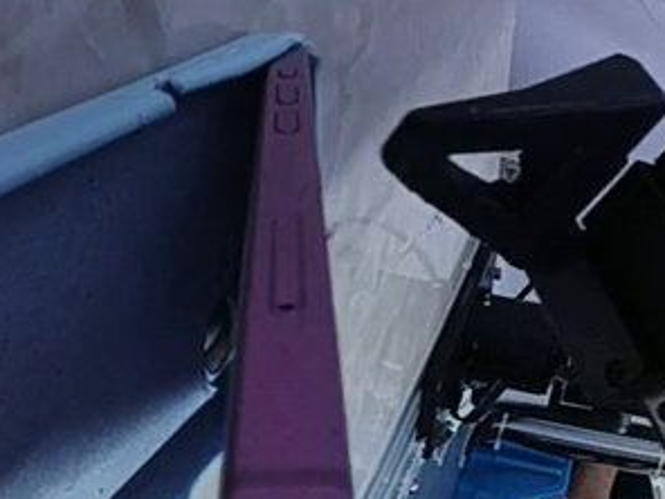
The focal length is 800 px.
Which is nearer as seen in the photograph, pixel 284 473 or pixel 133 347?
pixel 284 473

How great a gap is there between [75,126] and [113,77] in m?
0.02

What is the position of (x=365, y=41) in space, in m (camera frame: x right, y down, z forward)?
(0.010, -0.062, 0.231)

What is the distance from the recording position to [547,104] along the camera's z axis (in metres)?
0.18

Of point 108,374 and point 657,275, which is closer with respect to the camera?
point 108,374

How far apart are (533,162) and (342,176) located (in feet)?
0.20

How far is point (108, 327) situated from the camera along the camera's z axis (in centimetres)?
12.7

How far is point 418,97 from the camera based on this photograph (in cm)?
31.1

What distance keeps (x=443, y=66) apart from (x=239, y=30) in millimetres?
212

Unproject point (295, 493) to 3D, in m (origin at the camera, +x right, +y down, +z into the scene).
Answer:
(-0.003, 0.021, 0.067)

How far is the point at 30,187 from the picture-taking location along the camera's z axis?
101 mm

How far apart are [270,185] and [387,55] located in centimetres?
16.2

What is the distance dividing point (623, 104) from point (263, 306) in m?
0.13

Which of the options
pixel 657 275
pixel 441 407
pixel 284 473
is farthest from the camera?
pixel 441 407

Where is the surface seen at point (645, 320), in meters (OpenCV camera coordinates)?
(0.084, 0.020, 0.202)

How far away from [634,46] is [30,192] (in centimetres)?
62.2

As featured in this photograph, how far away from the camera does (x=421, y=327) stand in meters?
0.41

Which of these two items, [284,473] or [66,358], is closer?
[284,473]

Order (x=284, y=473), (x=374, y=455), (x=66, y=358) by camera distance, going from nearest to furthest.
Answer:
(x=284, y=473) < (x=66, y=358) < (x=374, y=455)

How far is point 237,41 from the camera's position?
150mm

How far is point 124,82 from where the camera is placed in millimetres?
119

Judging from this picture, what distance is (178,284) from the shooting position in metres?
0.14

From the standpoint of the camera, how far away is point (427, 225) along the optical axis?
38.0 centimetres
